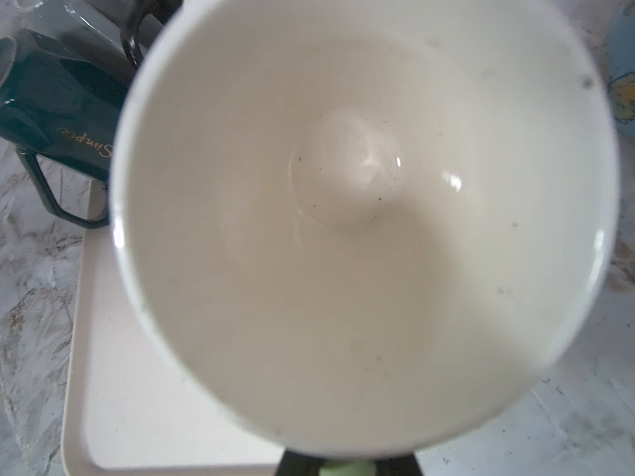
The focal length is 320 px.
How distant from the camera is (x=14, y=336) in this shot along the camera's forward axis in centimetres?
35.4

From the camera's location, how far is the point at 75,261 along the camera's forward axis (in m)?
0.337

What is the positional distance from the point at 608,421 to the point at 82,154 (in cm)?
35.2

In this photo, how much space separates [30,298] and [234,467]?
0.282 metres

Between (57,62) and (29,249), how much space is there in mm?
238

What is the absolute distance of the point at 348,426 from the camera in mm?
65

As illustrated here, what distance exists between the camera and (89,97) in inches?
9.02

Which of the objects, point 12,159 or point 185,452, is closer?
point 185,452

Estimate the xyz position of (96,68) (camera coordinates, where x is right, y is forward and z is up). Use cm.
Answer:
(-15.5, 23.9, 11.2)

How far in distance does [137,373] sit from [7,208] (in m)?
0.299

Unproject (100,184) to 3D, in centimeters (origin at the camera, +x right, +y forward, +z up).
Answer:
(-21.5, 34.4, 5.1)

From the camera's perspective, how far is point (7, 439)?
12.77 inches

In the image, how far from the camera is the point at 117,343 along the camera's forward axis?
0.285 meters

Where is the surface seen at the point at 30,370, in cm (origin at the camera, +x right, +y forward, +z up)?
(-26.1, 33.1, -11.3)

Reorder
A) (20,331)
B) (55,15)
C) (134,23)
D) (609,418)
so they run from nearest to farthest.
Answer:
(609,418) → (134,23) → (55,15) → (20,331)

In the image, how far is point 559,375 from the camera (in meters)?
0.152

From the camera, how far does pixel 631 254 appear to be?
0.146m

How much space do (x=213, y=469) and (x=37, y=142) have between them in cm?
23.3

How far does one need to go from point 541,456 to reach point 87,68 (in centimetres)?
34.5

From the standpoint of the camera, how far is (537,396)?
0.154 meters

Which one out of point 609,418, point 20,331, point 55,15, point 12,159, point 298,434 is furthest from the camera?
point 12,159

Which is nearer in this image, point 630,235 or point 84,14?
point 630,235

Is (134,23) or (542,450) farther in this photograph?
(134,23)
